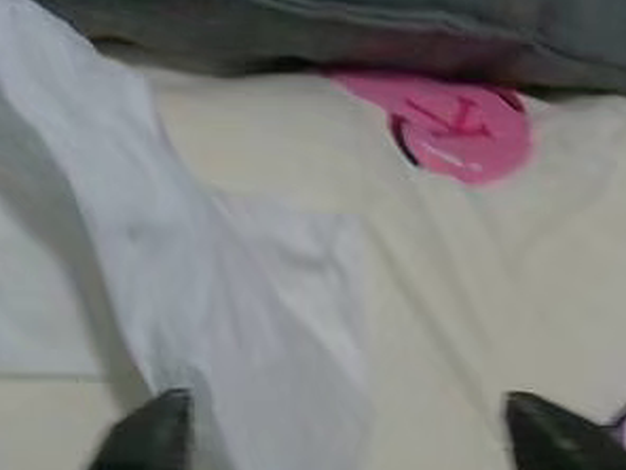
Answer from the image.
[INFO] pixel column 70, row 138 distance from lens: 166 mm
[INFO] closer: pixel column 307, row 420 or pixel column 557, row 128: pixel column 307, row 420
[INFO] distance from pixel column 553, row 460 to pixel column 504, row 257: 147 mm
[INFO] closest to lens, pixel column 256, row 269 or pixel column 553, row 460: pixel column 553, row 460
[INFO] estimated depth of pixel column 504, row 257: 241 mm
